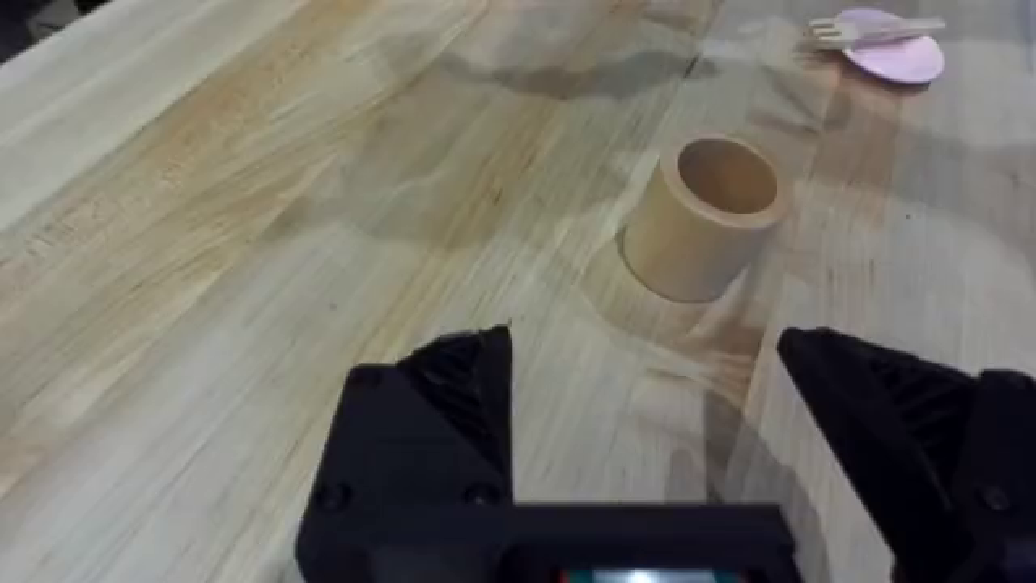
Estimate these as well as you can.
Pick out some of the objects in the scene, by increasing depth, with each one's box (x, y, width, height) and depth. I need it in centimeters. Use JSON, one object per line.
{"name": "tan cylindrical cup", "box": [622, 138, 168, 163], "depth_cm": 24.1}
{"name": "beige plastic fork", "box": [809, 18, 136, 32], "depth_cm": 39.7}
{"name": "pink plate", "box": [837, 8, 108, 76], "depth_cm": 41.1}

